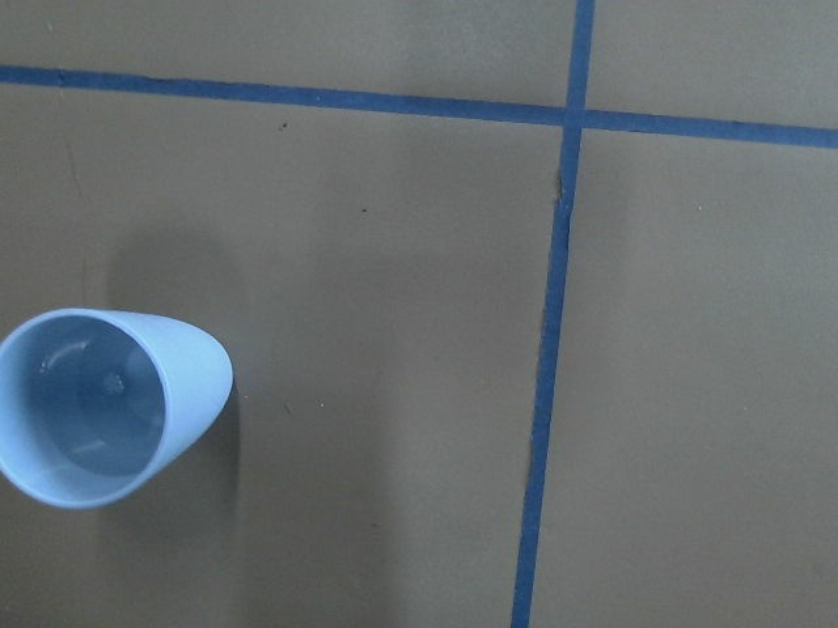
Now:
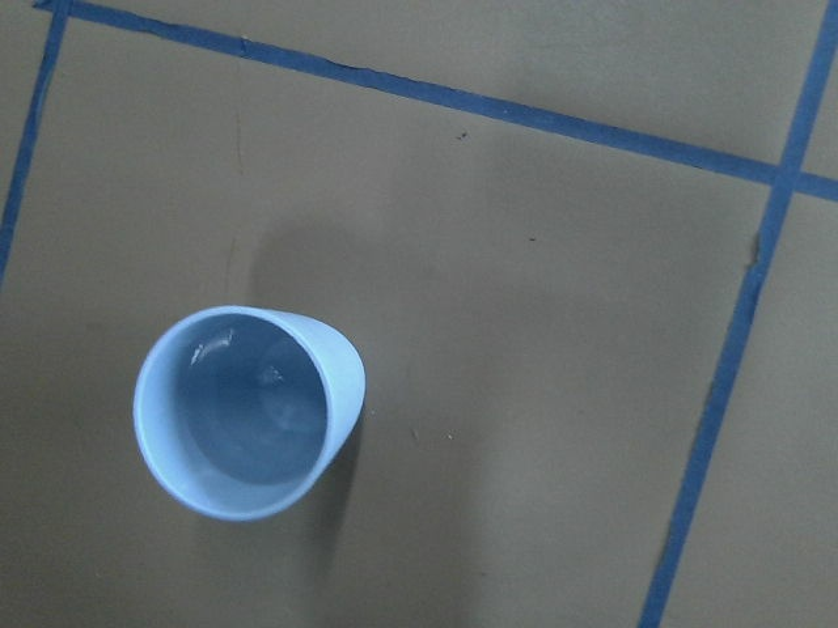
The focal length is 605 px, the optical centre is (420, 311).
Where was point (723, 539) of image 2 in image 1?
[581, 448]
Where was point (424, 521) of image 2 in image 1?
[313, 489]
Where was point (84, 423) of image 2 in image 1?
out of view
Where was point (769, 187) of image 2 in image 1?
[561, 128]
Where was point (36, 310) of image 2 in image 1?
out of view
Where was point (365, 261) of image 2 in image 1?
[214, 256]
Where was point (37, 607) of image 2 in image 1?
out of view
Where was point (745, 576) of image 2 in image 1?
[607, 477]
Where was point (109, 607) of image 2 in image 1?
out of view
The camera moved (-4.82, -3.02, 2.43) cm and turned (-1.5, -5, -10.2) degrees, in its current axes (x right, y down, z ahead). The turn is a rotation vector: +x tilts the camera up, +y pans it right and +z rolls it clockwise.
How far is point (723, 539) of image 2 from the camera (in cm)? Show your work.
Match in image 1: (581, 448)
Lens distortion: small
With the camera's turn undone = (581, 448) rotated by (1.5, 5, 10.2) degrees = (611, 466)
Shift in x = 611 - 723 = -112 px
Pixels from centre = 611 - 420 = 191 px
Depth = (focal length · move right - pixels from centre · move ahead) / shift = (605 · (-4.82) - 191 · 2.43) / (-112) = (-2916.1 - 464.13) / (-112) = -3380.23 / (-112) = 30.2 cm
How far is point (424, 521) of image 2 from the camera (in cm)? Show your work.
Match in image 1: (313, 489)
Lens distortion: small
With the camera's turn undone = (313, 489) rotated by (1.5, 5, 10.2) degrees = (339, 453)
Shift in x = 339 - 424 = -85 px
Pixels from centre = 339 - 420 = -81 px
Depth = (focal length · move right - pixels from centre · move ahead) / shift = (605 · (-4.82) - (-81) · 2.43) / (-85) = (-2916.1 - (-196.83)) / (-85) = -2719.27 / (-85) = 32.0 cm
